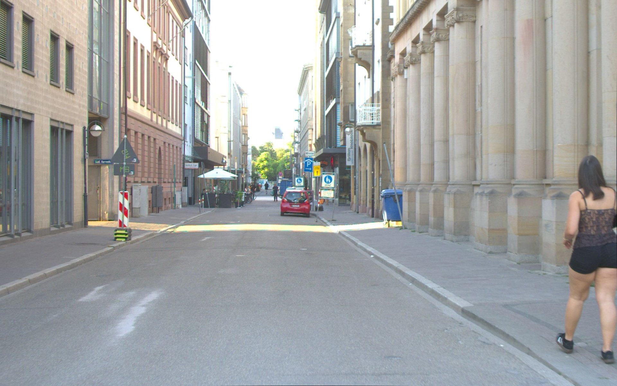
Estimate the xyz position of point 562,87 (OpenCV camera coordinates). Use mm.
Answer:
(4723, -1862, 20337)

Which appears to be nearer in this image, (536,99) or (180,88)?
(536,99)

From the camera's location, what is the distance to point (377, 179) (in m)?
59.3

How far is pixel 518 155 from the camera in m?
23.4

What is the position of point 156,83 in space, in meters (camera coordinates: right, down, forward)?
(-7.69, -5.38, 56.31)

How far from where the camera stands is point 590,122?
1778 centimetres

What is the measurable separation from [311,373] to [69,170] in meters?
27.3

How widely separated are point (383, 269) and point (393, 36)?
30246mm

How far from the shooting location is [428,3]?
34.2 m

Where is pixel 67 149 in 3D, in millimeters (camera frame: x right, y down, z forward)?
(-7548, -1258, 34837)

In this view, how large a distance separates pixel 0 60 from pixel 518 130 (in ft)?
39.3

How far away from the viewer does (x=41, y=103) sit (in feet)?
98.6

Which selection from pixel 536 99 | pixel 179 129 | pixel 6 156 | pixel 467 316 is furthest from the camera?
pixel 179 129

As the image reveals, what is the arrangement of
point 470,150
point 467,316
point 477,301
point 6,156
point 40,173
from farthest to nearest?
1. point 40,173
2. point 470,150
3. point 6,156
4. point 477,301
5. point 467,316

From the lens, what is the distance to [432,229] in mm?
32785

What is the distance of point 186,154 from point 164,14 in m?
15.5

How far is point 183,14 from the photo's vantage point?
2782 inches

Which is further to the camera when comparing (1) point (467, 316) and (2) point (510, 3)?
(2) point (510, 3)

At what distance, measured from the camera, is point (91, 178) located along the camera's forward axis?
37.5 m

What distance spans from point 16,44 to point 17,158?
2871mm

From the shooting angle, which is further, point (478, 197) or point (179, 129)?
point (179, 129)

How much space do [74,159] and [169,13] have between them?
99.3 feet

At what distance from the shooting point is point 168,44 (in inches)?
2384
